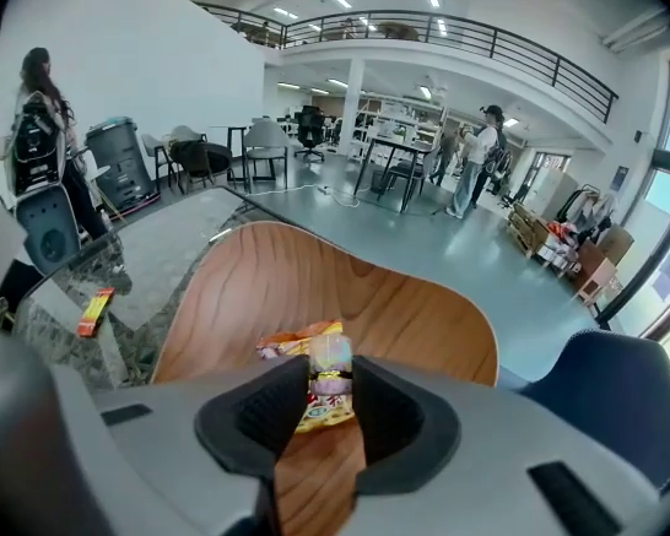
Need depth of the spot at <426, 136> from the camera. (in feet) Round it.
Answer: 10 feet
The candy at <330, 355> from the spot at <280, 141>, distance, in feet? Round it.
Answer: 7 feet
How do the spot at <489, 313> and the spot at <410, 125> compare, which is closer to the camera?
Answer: The spot at <489, 313>
